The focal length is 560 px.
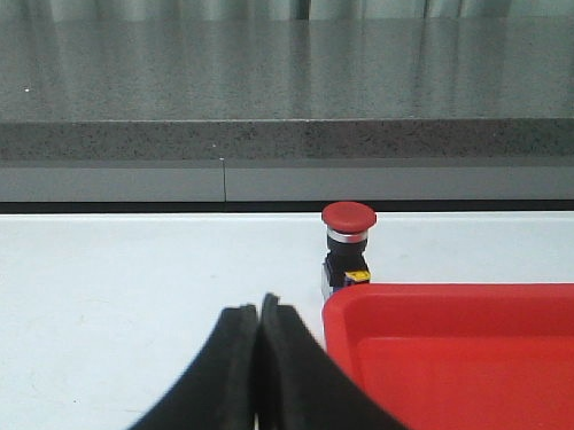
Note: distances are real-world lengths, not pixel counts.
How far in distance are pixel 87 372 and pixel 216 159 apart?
244 millimetres

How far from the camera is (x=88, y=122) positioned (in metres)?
0.517

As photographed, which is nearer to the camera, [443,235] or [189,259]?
[189,259]

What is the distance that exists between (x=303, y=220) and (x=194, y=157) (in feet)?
0.401

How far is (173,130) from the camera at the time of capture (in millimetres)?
522

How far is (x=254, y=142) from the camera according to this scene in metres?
0.528

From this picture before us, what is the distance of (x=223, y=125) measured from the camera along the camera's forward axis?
52.0 cm

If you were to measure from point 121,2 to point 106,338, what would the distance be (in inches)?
32.81

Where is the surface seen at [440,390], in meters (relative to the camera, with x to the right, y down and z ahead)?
(0.093, 0.107, 0.350)

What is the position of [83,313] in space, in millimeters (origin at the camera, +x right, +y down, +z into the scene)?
(-152, 74, 415)

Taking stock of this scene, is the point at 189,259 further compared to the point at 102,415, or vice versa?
the point at 189,259

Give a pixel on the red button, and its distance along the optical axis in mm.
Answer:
(348, 250), 399 mm

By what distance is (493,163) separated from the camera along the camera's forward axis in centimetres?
55.3

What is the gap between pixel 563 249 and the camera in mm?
508

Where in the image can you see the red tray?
(440,298)

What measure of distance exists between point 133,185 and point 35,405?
264mm

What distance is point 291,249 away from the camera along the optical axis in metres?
0.503

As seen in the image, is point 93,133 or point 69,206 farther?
point 69,206

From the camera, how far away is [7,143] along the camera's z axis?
0.524m
